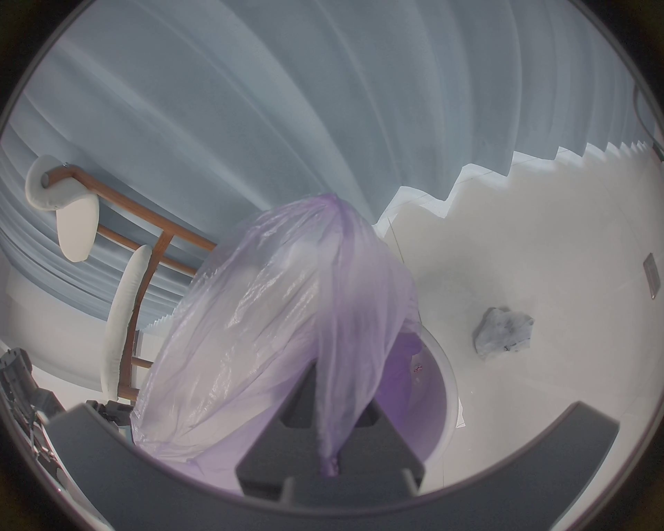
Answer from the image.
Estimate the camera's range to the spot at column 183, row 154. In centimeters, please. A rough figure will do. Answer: 29 centimeters.
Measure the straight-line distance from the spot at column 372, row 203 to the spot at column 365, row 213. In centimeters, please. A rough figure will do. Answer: 4 centimeters.
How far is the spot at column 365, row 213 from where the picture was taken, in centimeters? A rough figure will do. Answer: 44 centimeters.
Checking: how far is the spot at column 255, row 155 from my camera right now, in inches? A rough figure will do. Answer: 12 inches.
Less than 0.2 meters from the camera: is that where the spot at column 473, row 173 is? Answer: No.
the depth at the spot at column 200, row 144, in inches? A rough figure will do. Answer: 9 inches.
